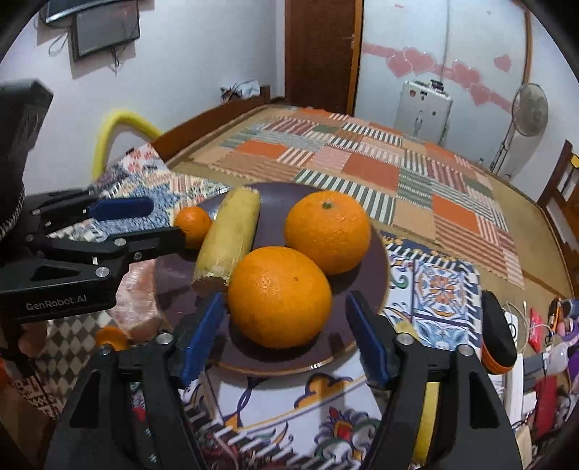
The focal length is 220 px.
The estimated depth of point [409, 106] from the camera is 45.6 in.
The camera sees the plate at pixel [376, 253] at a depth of 6.9 in.
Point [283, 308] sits 4.3 in from the camera.
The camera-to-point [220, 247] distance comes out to 6.1 in.
